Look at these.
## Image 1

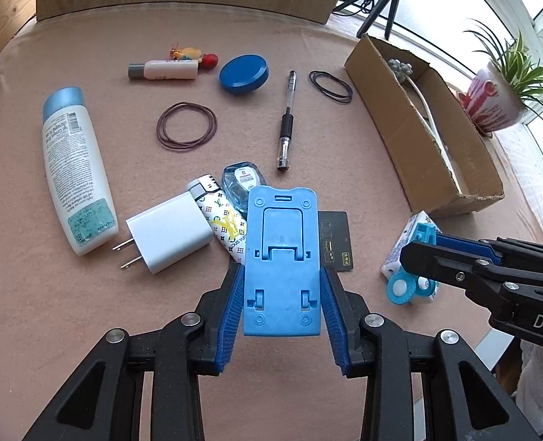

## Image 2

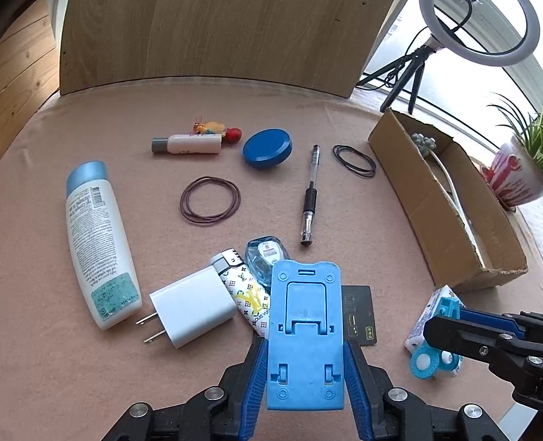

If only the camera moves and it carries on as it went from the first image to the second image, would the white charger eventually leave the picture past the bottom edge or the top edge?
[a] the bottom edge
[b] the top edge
[a] the bottom edge

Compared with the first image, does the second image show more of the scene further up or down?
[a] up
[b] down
[a] up

